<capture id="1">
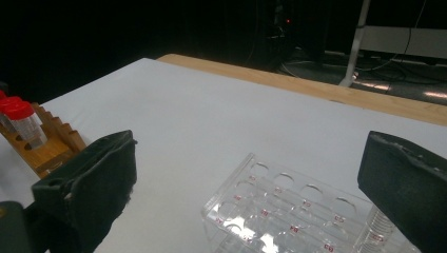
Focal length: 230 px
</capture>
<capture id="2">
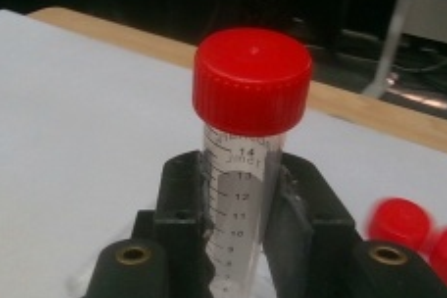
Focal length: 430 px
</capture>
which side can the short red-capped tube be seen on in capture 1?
Left.
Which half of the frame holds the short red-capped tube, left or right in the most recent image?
Right.
